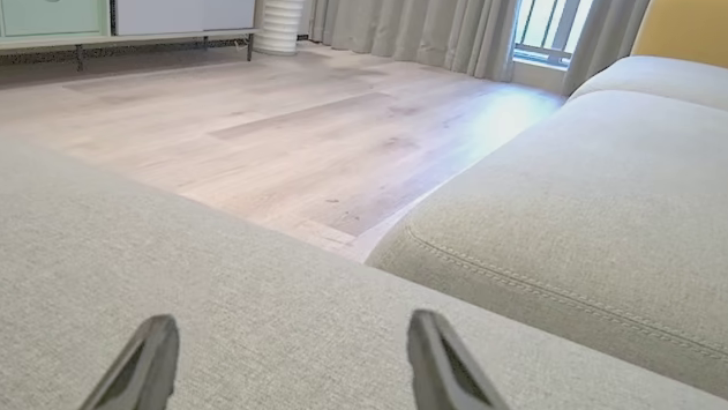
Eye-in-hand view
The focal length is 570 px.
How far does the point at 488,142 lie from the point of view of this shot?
223.7 cm

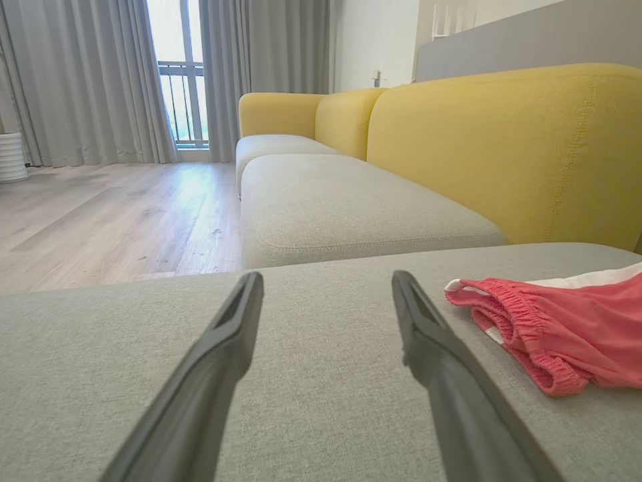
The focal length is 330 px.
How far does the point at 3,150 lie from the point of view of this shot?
241.8 cm

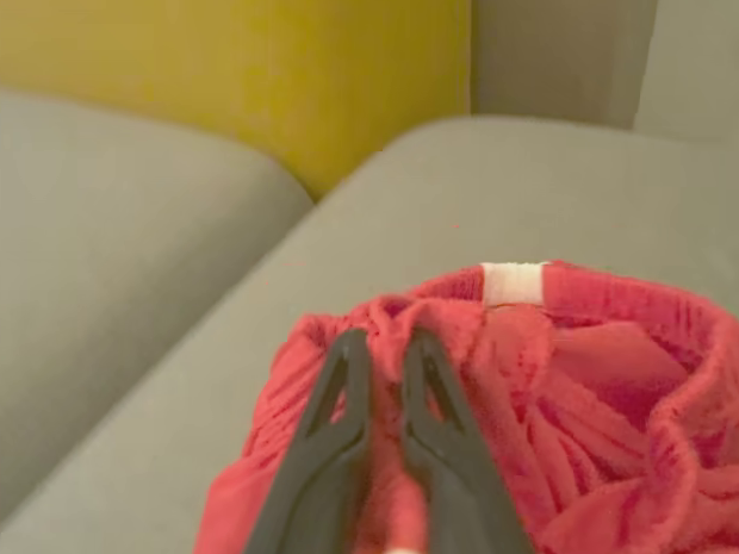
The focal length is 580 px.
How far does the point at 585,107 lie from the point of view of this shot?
77.6 cm

